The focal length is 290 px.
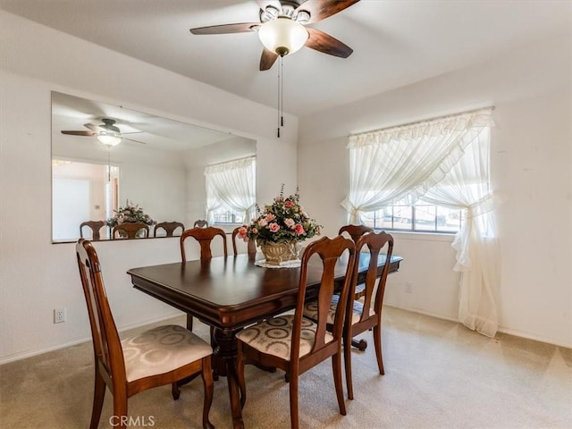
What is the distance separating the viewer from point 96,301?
4.06ft

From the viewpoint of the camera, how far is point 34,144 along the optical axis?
7.82 feet

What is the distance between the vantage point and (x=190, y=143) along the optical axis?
3.47m

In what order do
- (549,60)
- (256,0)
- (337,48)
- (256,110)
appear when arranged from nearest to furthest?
(256,0) → (337,48) → (549,60) → (256,110)

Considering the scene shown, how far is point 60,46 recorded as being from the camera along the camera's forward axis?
243cm

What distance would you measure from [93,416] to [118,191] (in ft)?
6.41

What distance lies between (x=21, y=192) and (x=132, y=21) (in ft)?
5.29

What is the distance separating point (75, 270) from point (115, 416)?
1.80m

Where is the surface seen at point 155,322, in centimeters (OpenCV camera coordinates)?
(-138, 113, 309)

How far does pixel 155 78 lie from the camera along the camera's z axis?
301cm

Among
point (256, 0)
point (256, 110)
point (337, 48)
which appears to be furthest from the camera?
point (256, 110)

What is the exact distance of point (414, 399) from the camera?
1.83 meters

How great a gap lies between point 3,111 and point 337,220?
11.7ft

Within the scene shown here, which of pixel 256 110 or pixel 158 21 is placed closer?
pixel 158 21

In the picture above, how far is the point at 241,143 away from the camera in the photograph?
13.0 feet

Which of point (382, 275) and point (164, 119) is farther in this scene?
point (164, 119)

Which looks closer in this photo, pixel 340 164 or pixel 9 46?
pixel 9 46

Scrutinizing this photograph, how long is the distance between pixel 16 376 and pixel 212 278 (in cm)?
164

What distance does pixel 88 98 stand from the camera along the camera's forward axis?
2.63 metres

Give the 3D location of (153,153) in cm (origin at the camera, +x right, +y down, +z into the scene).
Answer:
(-144, -67, 320)

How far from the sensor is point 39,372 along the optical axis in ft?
6.96

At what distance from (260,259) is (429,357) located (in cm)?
156

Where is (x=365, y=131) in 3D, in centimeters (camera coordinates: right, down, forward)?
(104, -108, 385)
